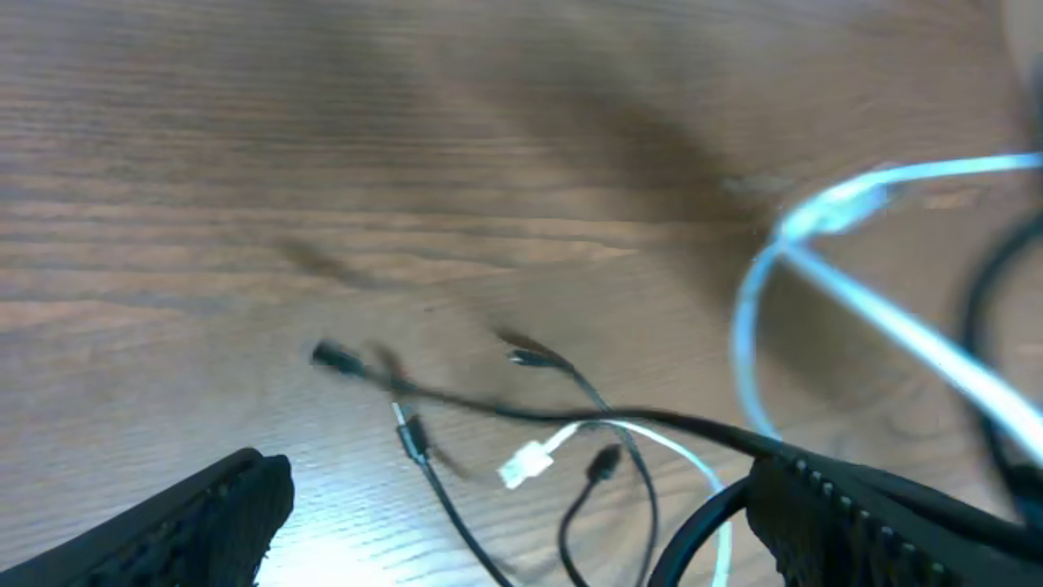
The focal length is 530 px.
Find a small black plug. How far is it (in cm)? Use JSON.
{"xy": [603, 465], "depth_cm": 35.8}
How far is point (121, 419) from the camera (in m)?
0.253
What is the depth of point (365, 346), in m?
0.304
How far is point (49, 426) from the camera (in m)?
0.242
